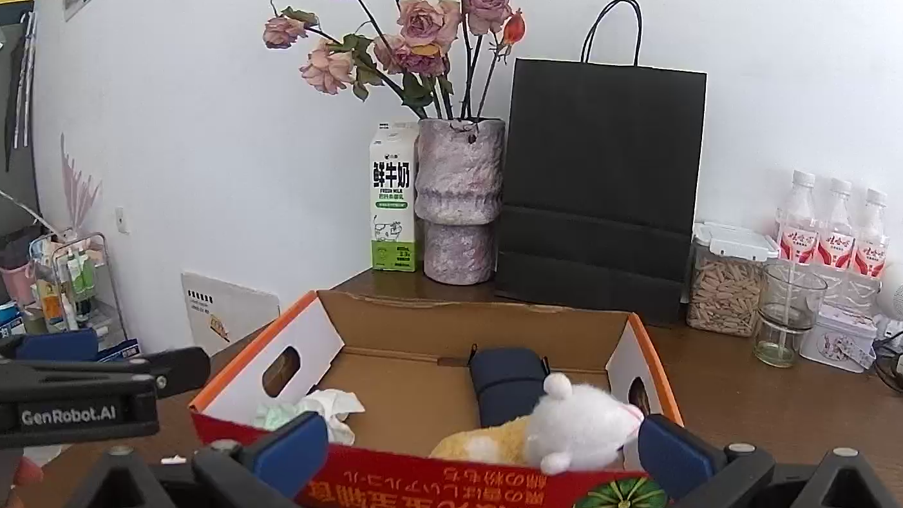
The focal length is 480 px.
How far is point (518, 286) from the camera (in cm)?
66.2
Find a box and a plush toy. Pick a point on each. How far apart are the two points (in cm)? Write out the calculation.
Box: at (399, 354), depth ≈ 49.5 cm
Plush toy: at (578, 429), depth ≈ 24.1 cm
Offset in the image plane ≈ 13.9 cm
Depth offset = 49.5 - 24.1 = 25.4 cm
Distance = sqrt(offset in the image plane^2 + depth offset^2) = sqrt(13.9^2 + 25.4^2) = 29.0 cm
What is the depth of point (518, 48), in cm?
64.8
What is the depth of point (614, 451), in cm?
24.3
